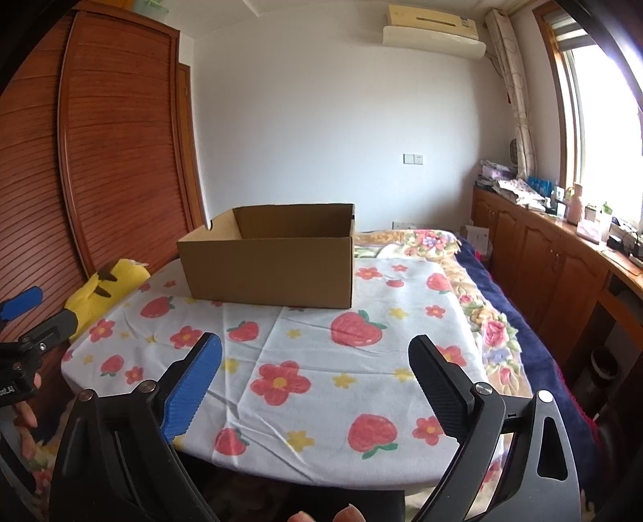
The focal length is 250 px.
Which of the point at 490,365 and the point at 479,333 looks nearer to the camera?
the point at 490,365

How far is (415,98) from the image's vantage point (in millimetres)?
1571

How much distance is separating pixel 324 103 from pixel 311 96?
12.8cm

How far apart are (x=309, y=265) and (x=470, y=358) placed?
0.270 metres

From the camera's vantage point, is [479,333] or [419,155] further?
[419,155]

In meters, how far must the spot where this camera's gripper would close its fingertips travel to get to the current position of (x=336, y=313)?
0.266

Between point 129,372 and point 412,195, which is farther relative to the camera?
point 412,195

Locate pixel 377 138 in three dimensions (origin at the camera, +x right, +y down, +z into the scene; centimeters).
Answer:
(50.9, -104.5, 179.2)

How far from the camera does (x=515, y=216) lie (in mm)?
1213

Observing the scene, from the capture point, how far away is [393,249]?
122.0cm

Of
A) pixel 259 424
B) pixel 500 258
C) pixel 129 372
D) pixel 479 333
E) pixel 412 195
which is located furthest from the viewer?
pixel 412 195

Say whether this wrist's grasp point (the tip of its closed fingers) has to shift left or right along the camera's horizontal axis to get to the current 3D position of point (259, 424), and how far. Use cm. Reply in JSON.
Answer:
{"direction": "left", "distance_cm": 6.0}

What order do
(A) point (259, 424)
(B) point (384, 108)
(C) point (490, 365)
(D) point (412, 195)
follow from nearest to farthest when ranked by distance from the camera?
(A) point (259, 424) < (C) point (490, 365) < (B) point (384, 108) < (D) point (412, 195)

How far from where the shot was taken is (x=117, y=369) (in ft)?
0.863

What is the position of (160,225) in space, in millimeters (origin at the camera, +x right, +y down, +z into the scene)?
(-755, -198, 1026)

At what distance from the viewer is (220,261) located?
39.2 cm

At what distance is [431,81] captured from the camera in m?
1.460

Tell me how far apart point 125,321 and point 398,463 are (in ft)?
1.634

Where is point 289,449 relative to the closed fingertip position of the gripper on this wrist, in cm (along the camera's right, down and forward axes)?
(-2.7, 14.1, 6.0)

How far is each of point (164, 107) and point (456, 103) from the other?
2.126 meters

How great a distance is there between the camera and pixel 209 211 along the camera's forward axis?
232.2 cm

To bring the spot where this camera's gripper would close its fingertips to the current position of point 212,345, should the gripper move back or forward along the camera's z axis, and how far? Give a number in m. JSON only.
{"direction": "back", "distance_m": 0.037}

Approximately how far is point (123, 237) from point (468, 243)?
5.566 ft

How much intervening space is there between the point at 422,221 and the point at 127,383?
88.35 inches

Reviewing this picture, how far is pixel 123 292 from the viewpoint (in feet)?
1.985

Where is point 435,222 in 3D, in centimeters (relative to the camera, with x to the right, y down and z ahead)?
(108.1, -39.4, 202.4)

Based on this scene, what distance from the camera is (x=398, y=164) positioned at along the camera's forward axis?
6.113 feet
